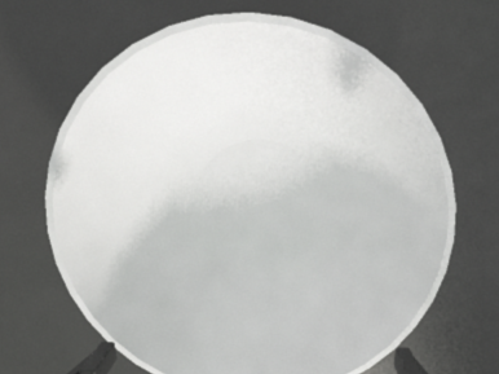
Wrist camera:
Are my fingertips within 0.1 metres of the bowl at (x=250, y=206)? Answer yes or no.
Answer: Yes.
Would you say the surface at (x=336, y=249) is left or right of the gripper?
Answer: Right.
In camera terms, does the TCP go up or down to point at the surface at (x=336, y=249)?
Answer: Up.
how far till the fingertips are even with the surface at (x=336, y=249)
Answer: 0.064 metres.
